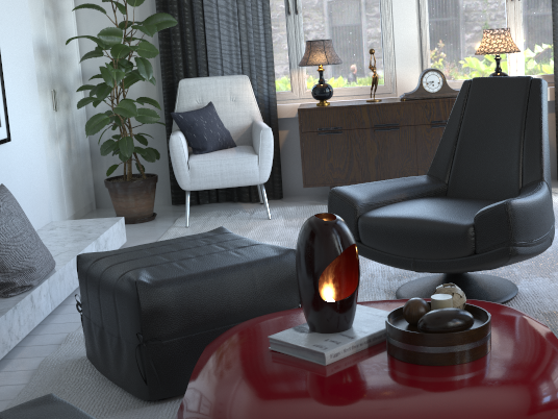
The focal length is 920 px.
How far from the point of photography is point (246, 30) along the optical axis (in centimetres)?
577

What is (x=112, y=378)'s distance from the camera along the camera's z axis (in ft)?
9.70

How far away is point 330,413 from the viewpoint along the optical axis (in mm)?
1874

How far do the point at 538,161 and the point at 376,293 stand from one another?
828 millimetres

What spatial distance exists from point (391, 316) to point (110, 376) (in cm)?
115

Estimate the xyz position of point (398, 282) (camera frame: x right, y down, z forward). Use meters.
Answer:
(0.49, 0.30, 3.80)

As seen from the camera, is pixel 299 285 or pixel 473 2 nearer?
pixel 299 285

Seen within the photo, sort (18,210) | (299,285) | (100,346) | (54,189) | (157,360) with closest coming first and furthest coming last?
(299,285)
(157,360)
(100,346)
(18,210)
(54,189)

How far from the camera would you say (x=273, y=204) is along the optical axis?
5.84 m

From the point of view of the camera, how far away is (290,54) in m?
5.93

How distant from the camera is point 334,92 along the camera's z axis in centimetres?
595

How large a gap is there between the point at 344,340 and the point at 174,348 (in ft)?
2.54

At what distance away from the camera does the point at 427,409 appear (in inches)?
72.8

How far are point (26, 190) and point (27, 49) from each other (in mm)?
728

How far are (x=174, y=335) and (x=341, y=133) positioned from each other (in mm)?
2959

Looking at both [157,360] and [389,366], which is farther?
[157,360]

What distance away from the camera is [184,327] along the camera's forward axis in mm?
2766

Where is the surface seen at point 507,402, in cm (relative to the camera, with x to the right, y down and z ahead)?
(46, 39, 185)

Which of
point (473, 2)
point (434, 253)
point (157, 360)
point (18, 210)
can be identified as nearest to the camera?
point (157, 360)

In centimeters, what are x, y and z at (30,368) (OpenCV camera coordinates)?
(-83, 53, 320)

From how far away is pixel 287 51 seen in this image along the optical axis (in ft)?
19.5

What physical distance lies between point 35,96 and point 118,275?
2.32m

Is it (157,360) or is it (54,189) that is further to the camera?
(54,189)
